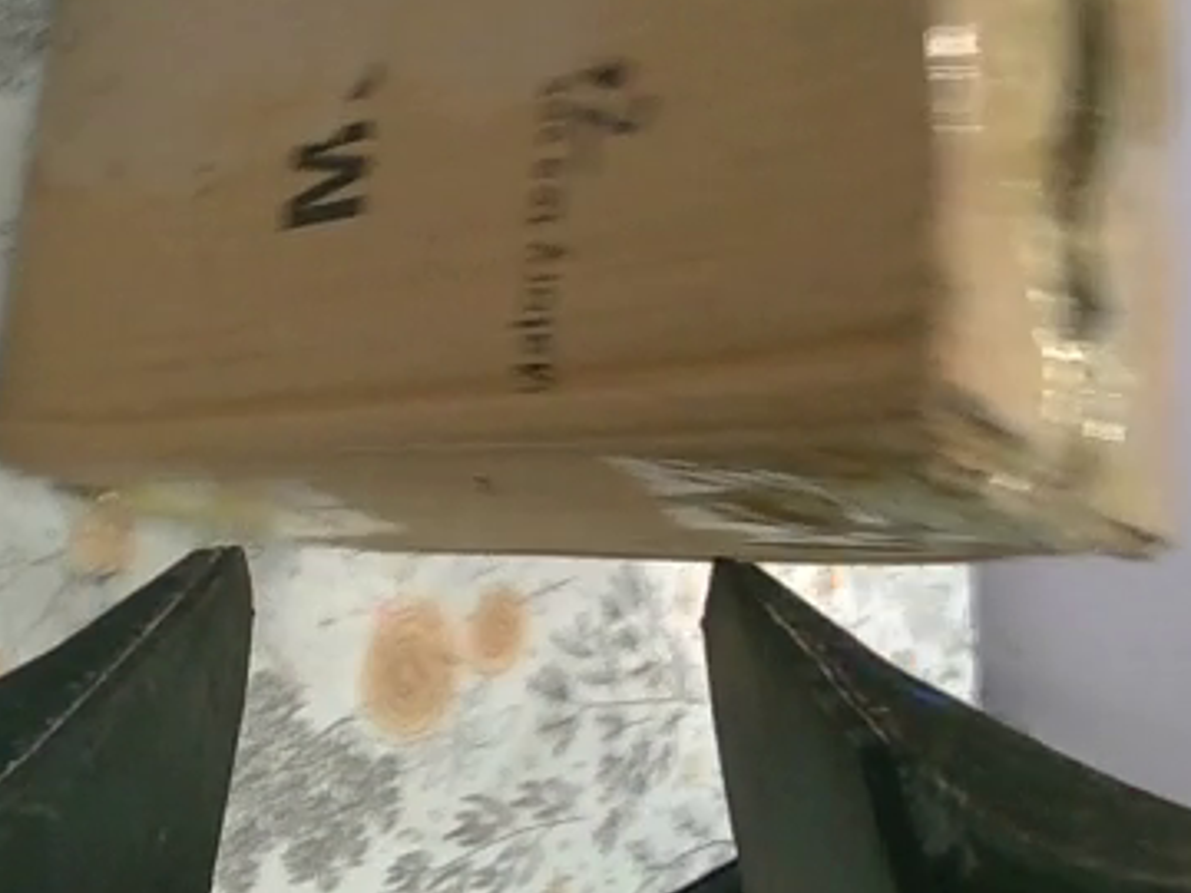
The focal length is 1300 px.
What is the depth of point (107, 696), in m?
0.099
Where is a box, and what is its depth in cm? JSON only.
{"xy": [603, 127], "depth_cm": 18.5}
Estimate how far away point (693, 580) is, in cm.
52.0
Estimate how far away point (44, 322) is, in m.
0.277
